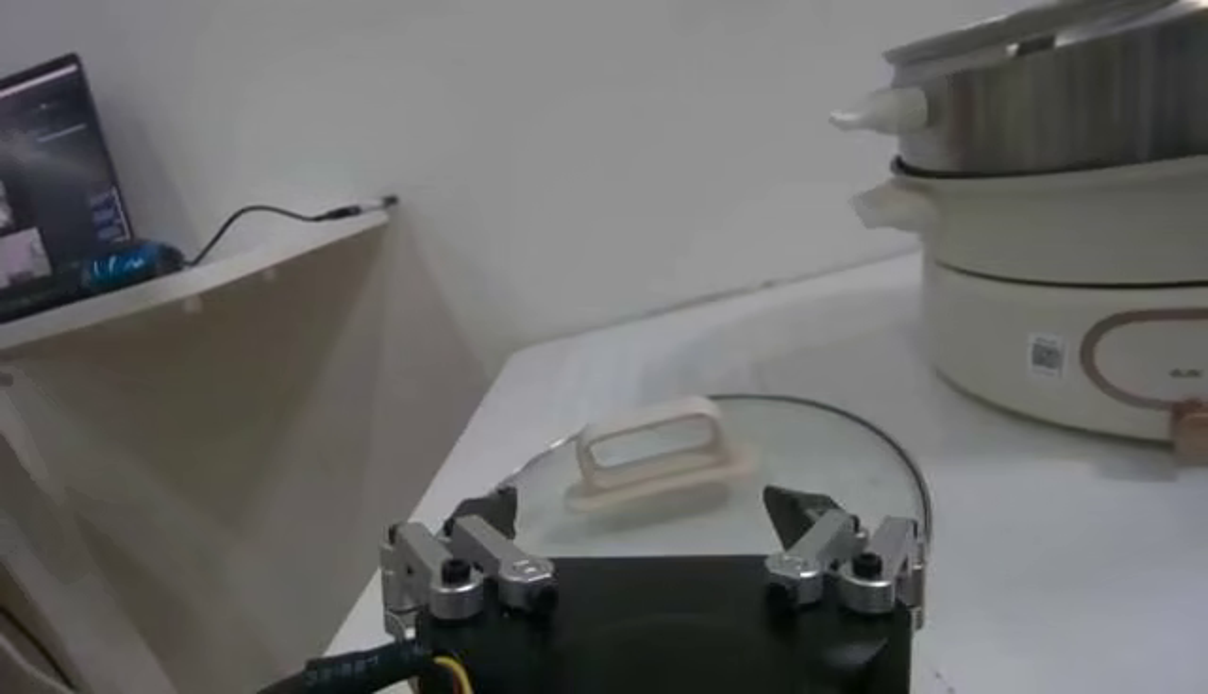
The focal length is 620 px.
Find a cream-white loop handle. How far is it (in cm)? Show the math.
Location: (672, 461)
Endpoints: (645, 410), (658, 475)
Size in pixels = sqrt((658 - 645)^2 + (475 - 410)^2) = 66 px
Physical size ≈ 4.0 cm
Depth = focal length * physical size / size in pixels = 620 * 4.0 / 66 = 37.6 cm
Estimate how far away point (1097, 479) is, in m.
0.302
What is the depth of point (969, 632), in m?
0.247
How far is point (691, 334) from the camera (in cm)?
65.5
